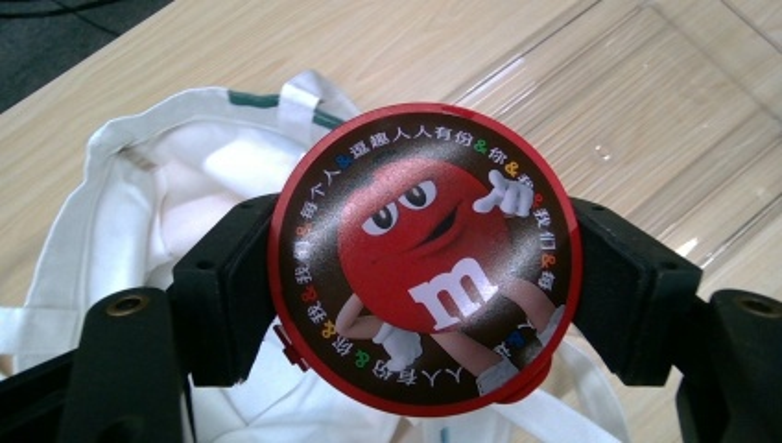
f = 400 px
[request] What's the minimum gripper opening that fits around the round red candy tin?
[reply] About 6.4 cm across.
